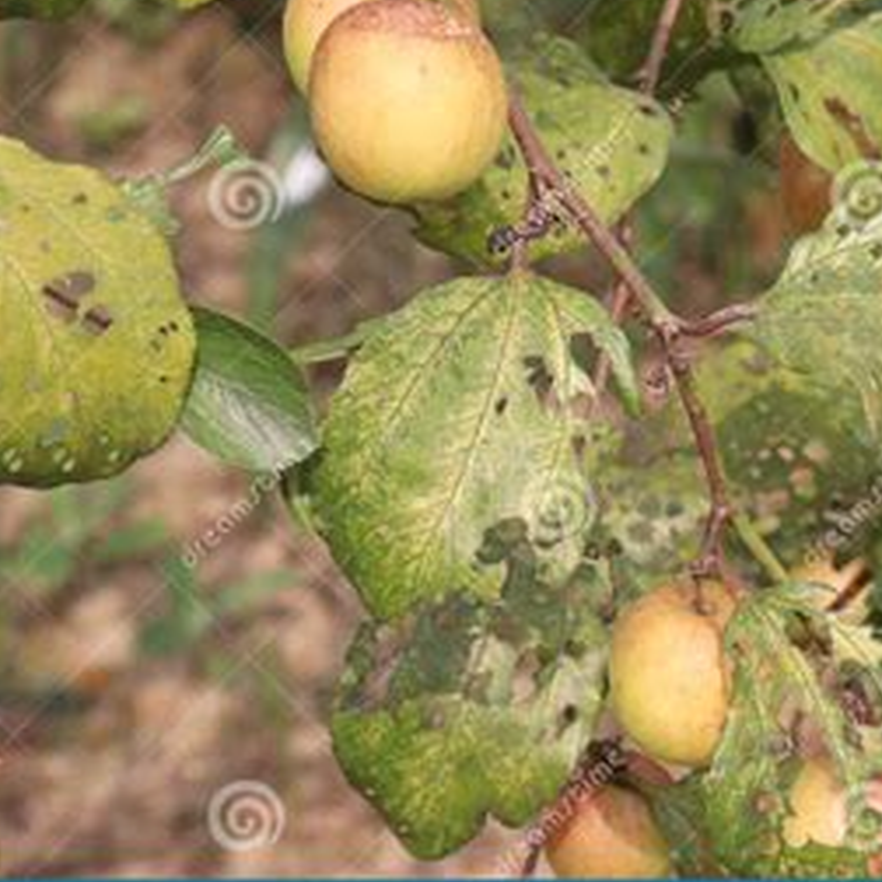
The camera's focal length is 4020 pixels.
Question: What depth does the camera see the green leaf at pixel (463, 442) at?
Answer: approximately 627 mm

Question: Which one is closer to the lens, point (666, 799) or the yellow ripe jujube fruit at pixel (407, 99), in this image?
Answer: the yellow ripe jujube fruit at pixel (407, 99)

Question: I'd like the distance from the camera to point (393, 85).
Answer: approximately 604 mm

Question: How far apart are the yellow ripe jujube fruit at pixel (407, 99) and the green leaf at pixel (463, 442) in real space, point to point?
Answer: approximately 57 mm

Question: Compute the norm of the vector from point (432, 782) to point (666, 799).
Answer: approximately 51 mm

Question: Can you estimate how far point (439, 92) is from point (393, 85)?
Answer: approximately 8 mm

